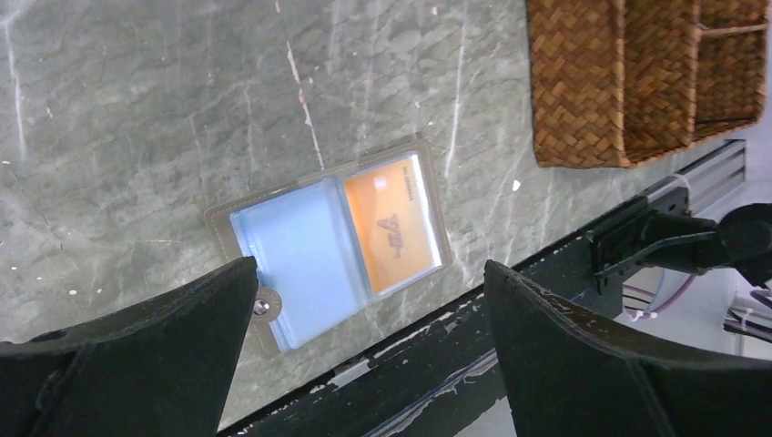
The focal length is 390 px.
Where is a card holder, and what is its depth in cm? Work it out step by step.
Position in the image: (341, 232)
Opposite edges: (314, 175), (360, 310)
Size in the image = sqrt((360 - 314)^2 + (310 - 175)^2) = 143 px
Real size: about 9.8 cm
Depth = focal length * real size / size in the image = 390 * 9.8 / 143 = 26.7 cm
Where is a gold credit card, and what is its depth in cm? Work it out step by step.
Position in the image: (381, 190)
Opposite edges: (378, 166), (408, 279)
Size in the image = sqrt((408 - 378)^2 + (279 - 166)^2) = 117 px
Real size: about 8.7 cm
Depth = focal length * real size / size in the image = 390 * 8.7 / 117 = 29.0 cm
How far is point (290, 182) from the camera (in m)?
0.245
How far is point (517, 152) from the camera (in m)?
0.347
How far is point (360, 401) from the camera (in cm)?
30.0
